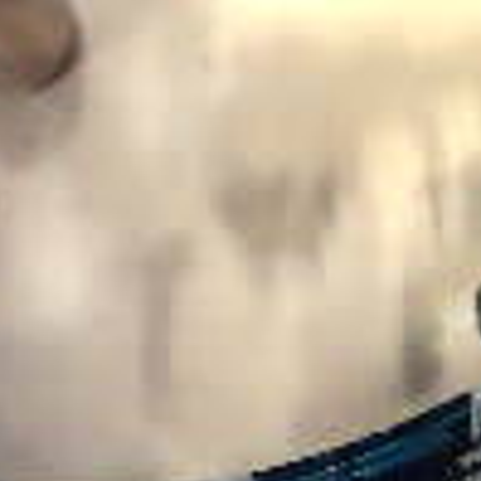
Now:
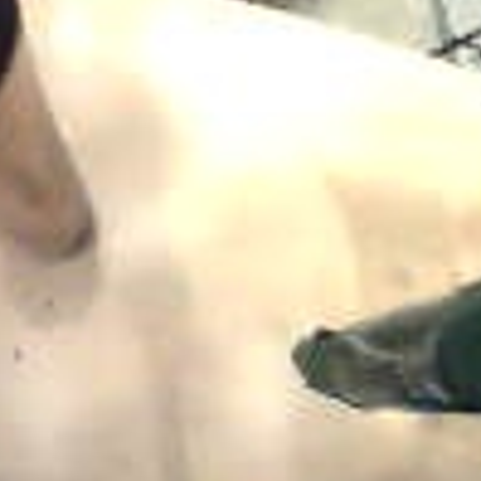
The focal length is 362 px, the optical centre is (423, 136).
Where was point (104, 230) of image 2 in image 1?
[89, 50]
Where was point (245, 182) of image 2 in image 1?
[249, 0]
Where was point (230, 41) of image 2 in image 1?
out of view
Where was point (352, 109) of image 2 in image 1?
out of view
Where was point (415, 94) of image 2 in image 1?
out of view
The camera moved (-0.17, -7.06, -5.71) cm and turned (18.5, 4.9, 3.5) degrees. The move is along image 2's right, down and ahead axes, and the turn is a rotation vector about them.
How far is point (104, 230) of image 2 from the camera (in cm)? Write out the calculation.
In image 1: (89, 50)
Lens distortion: too large to triangulate
Depth ≈ 28.3 cm
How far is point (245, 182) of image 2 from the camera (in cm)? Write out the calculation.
In image 1: (249, 0)
Lens distortion: too large to triangulate
Depth ≈ 40.4 cm
